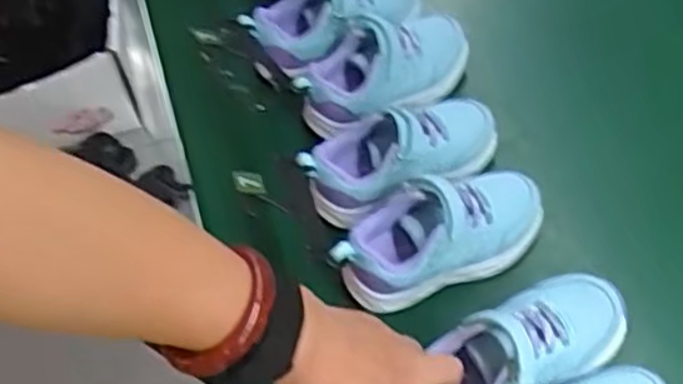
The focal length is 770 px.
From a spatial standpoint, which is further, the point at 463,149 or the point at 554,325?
the point at 463,149

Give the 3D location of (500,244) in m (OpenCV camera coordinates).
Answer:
(0.121, 0.040, 0.569)

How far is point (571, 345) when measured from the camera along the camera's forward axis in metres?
0.492

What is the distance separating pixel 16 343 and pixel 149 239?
0.234 metres

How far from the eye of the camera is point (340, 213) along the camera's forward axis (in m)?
0.608

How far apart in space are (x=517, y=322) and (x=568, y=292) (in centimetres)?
5.8

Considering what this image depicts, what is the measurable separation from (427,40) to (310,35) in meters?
0.103

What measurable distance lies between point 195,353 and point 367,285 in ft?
0.636

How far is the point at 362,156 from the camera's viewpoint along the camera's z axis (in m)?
0.633

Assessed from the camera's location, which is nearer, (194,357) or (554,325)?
(194,357)

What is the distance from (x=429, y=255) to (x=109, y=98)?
28.5cm

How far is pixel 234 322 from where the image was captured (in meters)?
0.377

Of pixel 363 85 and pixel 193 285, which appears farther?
pixel 363 85

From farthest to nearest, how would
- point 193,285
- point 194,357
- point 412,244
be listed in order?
point 412,244 → point 194,357 → point 193,285

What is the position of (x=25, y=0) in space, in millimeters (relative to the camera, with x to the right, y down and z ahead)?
(-247, -150, 651)

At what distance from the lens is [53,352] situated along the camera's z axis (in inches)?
20.34

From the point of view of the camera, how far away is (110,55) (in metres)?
0.605

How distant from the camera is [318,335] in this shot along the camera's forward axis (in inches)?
16.28

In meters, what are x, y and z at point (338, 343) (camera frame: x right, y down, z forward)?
(-0.001, 0.085, 0.427)

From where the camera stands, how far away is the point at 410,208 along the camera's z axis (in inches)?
22.73

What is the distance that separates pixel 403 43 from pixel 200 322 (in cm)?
36.7

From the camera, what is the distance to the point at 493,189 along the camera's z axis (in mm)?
585

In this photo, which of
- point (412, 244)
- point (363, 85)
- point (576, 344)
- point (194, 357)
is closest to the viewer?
point (194, 357)
